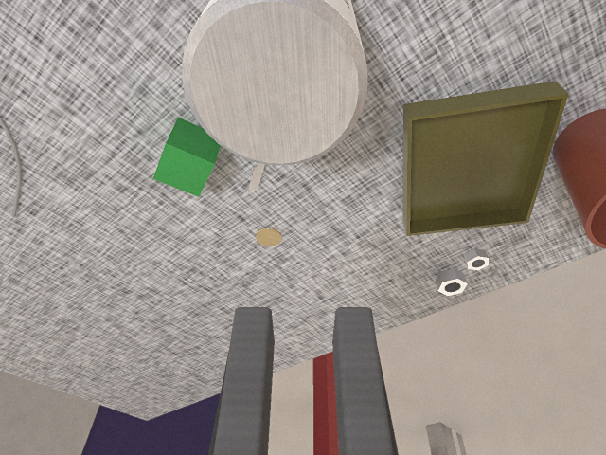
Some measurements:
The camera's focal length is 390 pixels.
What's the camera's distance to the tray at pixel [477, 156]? ~30.1 cm
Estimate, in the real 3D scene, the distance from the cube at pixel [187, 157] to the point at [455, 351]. ~223.5 cm
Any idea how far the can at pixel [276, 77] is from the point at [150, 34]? ~14.2 cm
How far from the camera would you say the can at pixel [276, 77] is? ~15.0 cm
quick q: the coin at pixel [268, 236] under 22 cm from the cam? No
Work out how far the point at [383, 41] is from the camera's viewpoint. ~24.5 cm
